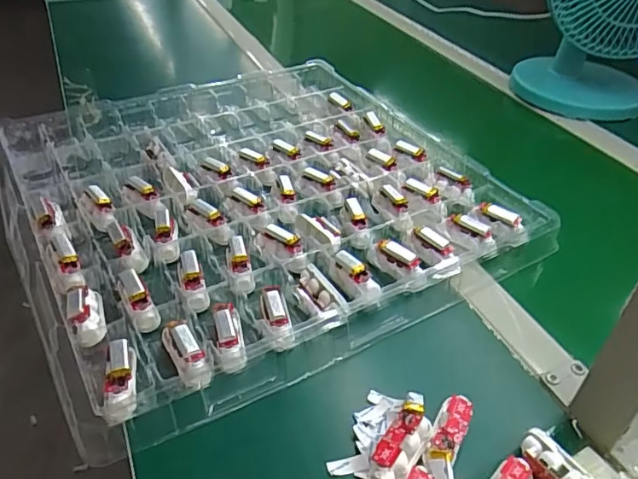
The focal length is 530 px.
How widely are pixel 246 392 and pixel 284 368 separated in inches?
1.42

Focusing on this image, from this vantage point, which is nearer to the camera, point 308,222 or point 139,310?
point 139,310

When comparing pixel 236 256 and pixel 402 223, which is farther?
pixel 402 223

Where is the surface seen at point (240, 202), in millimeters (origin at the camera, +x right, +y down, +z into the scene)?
(-81, -38, 545)

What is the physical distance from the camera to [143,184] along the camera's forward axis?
54.9cm

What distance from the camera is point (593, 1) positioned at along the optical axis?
70.2 cm

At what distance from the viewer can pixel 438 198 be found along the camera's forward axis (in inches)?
22.16

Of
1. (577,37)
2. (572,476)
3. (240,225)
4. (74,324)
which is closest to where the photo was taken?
(572,476)

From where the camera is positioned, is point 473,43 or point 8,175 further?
point 473,43

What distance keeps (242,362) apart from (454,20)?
3.064 feet

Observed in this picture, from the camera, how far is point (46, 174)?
1.948 ft

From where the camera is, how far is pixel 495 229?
0.543 m

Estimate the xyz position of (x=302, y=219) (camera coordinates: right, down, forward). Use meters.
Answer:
(-0.017, -0.020, 0.531)

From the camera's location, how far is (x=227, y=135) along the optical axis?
69.0 centimetres

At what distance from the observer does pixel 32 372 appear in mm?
1244

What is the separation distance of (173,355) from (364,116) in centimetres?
40.9

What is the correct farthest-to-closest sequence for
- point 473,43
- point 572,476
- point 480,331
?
point 473,43 > point 480,331 > point 572,476

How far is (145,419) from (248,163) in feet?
1.062

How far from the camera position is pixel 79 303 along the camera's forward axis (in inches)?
16.23

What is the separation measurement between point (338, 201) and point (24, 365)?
1065 millimetres

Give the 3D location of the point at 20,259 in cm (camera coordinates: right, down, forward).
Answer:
(-26.7, 1.8, 46.9)

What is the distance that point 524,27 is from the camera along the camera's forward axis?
3.594 feet

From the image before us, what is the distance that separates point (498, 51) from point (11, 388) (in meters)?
1.343
